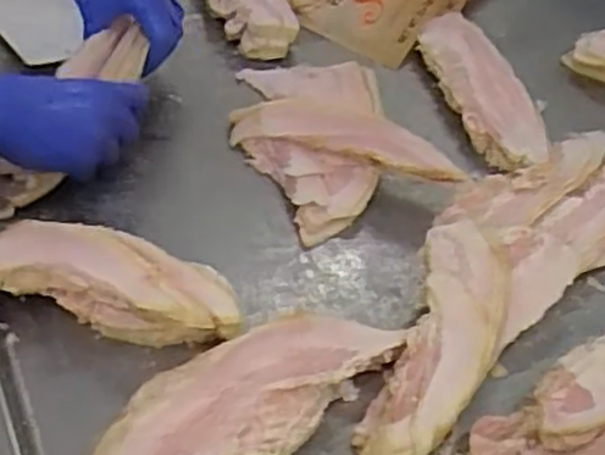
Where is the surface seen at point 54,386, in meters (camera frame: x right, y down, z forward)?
(-0.161, 0.103, 0.516)

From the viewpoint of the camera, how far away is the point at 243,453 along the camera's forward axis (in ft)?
1.477

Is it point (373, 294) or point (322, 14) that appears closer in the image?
point (373, 294)

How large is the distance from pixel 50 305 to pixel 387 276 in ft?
0.800

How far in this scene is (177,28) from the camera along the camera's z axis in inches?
28.38

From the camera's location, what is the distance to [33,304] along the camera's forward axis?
0.550m

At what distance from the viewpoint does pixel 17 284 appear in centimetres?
53.1

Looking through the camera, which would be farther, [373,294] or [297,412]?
[373,294]

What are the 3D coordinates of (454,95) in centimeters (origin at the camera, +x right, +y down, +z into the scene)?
(14.4, -12.5, 74.5)

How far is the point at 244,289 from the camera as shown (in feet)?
1.932

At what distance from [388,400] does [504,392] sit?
9.4 cm

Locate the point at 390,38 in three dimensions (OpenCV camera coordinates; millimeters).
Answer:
(91, -194, 810)

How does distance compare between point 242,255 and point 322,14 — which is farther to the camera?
point 322,14

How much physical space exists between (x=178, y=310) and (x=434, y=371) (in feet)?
0.555

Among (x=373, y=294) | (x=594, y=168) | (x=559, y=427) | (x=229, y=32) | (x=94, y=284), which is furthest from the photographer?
(x=229, y=32)

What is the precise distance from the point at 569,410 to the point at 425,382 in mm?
88

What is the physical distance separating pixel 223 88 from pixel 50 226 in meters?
0.263

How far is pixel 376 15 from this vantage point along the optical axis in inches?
32.47

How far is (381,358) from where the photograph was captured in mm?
516

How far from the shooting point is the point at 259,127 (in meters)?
0.686

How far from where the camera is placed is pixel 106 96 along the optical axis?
614mm

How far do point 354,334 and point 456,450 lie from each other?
99 mm

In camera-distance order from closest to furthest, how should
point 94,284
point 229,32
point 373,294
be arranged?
1. point 94,284
2. point 373,294
3. point 229,32
